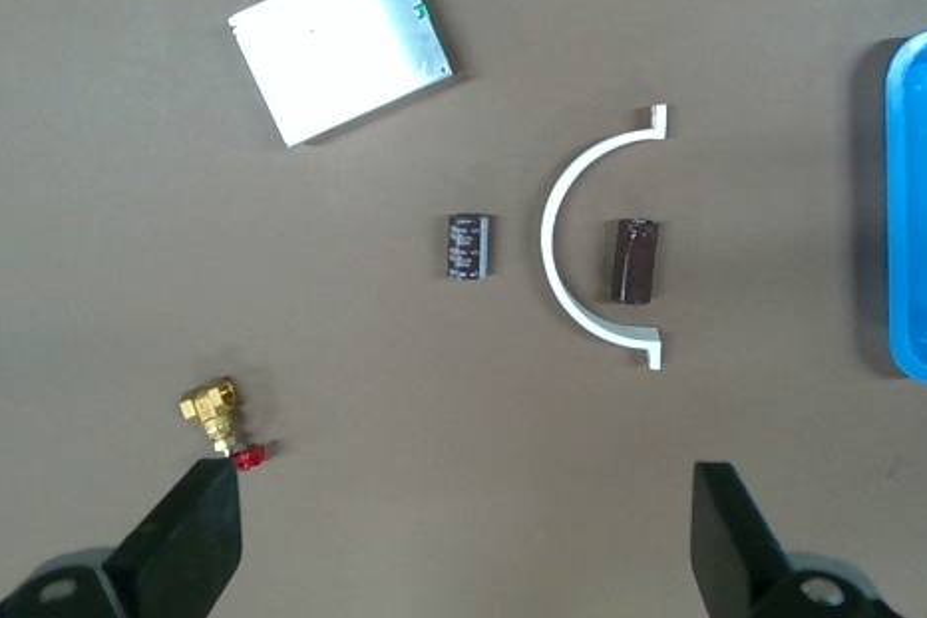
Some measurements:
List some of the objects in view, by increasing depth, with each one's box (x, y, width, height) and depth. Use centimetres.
black cylindrical capacitor: [448, 215, 43, 65], 56.9 cm
black cylindrical capacitor: [611, 219, 47, 87], 57.1 cm
white curved plastic handle: [541, 103, 127, 267], 58.2 cm
brass valve fitting: [181, 378, 86, 93], 59.4 cm

